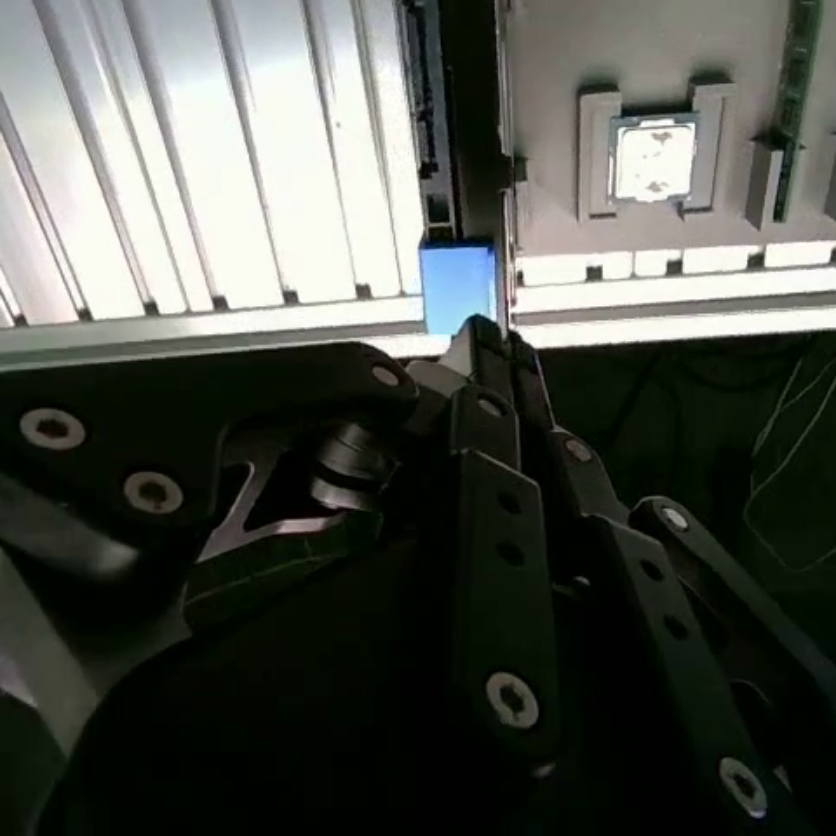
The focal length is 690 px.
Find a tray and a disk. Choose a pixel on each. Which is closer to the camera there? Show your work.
Tray: pixel (586, 44), depth ~ 28.8 cm
Disk: pixel (457, 281), depth ~ 18.8 cm
Depths: 18.8 < 28.8
Closer: disk
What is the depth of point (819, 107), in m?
0.29
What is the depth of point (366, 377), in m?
0.11
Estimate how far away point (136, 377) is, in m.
0.09
